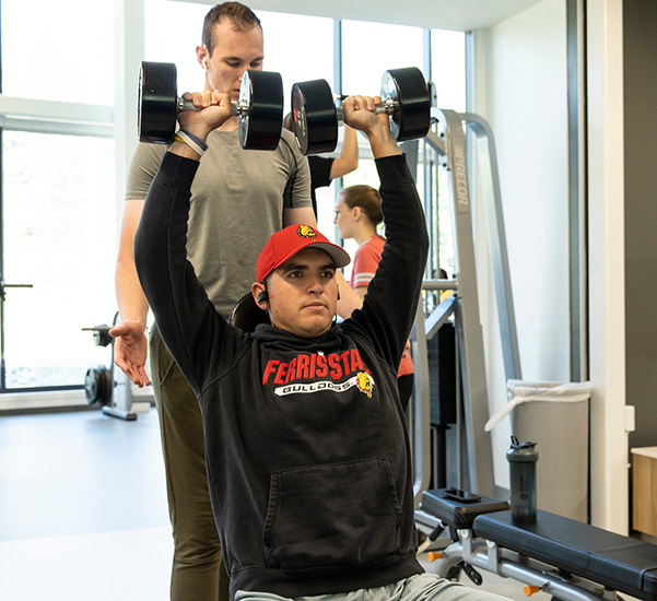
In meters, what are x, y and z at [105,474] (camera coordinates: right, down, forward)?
(-1.27, 0.99, 4.44)

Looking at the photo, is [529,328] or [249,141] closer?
[249,141]

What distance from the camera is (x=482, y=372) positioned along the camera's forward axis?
3289 millimetres

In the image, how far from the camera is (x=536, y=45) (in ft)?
12.0

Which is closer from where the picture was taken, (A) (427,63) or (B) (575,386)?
(B) (575,386)

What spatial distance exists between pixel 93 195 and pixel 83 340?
1.34 m

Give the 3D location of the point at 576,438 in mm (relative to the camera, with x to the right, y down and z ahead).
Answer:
(1022, 569, 3203)

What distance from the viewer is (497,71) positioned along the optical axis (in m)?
3.96

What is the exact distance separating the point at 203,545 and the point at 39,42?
20.7ft

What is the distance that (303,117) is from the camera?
4.79ft

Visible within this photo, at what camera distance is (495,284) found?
3.49 m

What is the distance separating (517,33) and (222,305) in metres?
2.76

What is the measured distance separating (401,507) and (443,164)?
226 cm

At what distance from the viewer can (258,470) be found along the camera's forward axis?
1356 mm

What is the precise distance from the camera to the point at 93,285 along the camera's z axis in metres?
7.13

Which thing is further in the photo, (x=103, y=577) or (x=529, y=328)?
(x=529, y=328)

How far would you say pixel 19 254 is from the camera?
22.6 ft

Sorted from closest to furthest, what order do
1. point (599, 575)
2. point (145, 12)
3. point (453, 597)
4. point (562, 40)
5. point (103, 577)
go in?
point (453, 597) < point (599, 575) < point (103, 577) < point (562, 40) < point (145, 12)

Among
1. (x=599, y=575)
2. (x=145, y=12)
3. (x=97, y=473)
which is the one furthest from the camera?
(x=145, y=12)

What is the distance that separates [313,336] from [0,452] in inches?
166

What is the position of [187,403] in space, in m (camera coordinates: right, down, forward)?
(-0.30, 0.22, 1.67)

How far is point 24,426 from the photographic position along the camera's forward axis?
6.12m

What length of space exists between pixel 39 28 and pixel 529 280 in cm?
516
